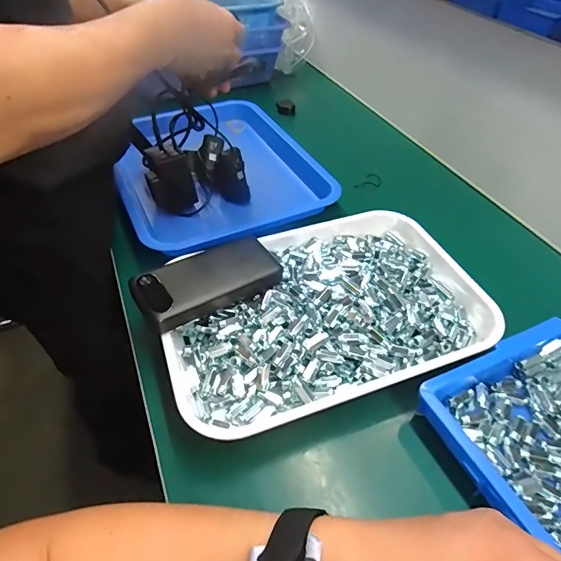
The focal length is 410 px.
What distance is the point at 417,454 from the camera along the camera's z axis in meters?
0.382

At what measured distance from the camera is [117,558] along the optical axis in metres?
0.270

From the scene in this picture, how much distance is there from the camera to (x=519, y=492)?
33.6 centimetres

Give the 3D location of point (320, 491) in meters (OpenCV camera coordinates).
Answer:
(0.036, 0.187, 0.366)

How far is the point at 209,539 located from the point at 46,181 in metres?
0.517

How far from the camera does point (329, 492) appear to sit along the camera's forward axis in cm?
36.3

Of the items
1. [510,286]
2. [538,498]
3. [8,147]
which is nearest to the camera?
[8,147]

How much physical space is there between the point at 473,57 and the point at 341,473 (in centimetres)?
64.3

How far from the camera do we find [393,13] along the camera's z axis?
75.3cm

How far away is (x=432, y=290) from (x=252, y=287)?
0.686 feet

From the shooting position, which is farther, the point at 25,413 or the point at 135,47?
the point at 25,413

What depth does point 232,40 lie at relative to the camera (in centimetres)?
46.9

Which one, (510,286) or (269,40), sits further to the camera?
(269,40)

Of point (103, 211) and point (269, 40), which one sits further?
point (269, 40)

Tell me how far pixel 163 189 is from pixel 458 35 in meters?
0.527

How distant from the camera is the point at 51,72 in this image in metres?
0.298

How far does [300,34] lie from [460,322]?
0.846 metres

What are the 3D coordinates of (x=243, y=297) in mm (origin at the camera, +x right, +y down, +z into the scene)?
(-41, 19, 451)

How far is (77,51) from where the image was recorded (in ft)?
1.034

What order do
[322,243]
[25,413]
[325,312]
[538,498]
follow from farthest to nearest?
1. [25,413]
2. [322,243]
3. [325,312]
4. [538,498]

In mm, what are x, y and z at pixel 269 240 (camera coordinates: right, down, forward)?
(-14, -50, 518)

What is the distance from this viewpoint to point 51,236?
653 millimetres

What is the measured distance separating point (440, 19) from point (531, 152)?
10.42 inches
